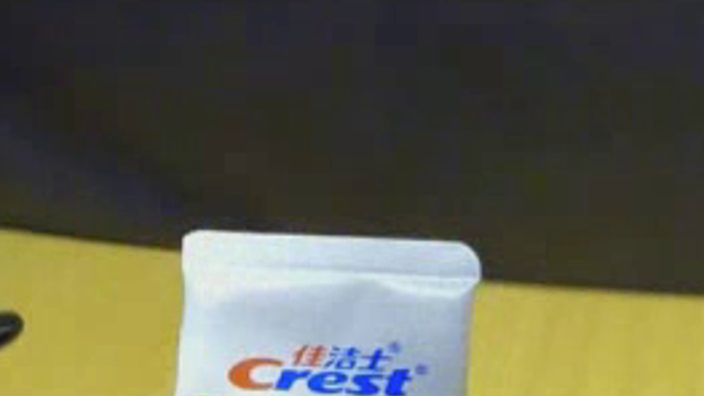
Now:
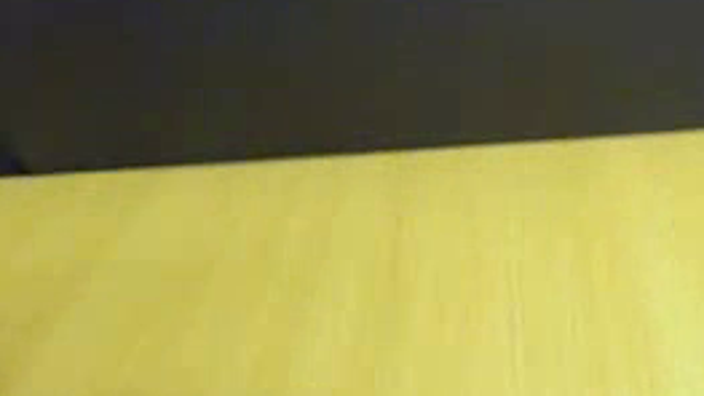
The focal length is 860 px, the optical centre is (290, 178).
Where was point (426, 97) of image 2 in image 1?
out of view
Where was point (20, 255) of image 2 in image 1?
out of view
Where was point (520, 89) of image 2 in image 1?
out of view
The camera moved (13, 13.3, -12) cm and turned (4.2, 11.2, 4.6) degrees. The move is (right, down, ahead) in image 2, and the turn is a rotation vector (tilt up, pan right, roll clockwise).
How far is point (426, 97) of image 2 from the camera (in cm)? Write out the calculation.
In image 1: out of view, so can't triangulate
Estimated depth ≈ 59.2 cm
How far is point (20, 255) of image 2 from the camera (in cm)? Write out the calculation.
In image 1: out of view, so can't triangulate
Estimated depth ≈ 59.4 cm
